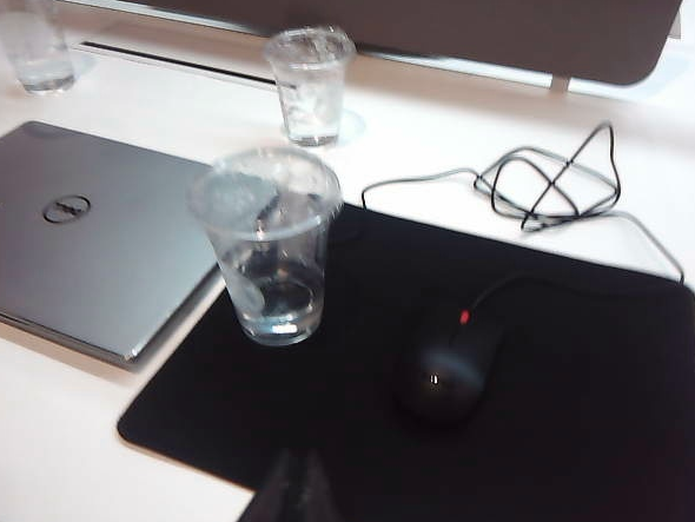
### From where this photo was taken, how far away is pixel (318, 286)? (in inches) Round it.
Roughly 15 in.

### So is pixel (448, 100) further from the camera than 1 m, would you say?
no

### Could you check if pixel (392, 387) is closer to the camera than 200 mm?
no

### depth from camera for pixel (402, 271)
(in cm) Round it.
Close to 46 cm.

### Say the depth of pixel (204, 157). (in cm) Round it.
Pixel (204, 157) sits about 60 cm away.

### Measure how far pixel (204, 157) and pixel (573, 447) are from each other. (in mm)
Close to 462 mm.

